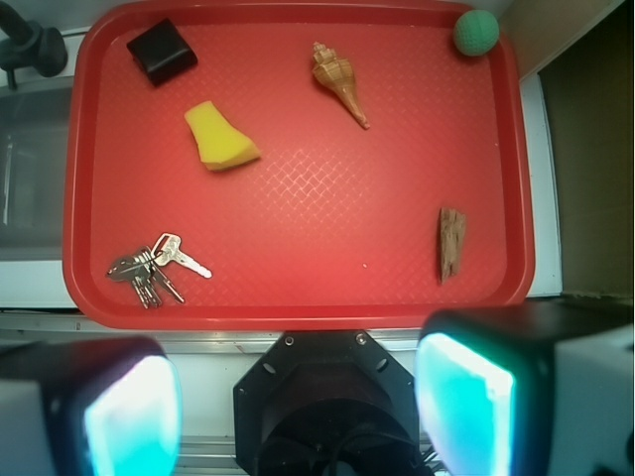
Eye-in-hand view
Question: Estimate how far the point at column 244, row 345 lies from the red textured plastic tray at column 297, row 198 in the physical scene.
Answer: 14.2 centimeters

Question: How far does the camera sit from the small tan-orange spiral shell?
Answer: 29.8 centimeters

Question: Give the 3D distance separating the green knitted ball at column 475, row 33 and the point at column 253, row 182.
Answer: 25.0 centimeters

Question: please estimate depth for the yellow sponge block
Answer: 28.5 centimeters

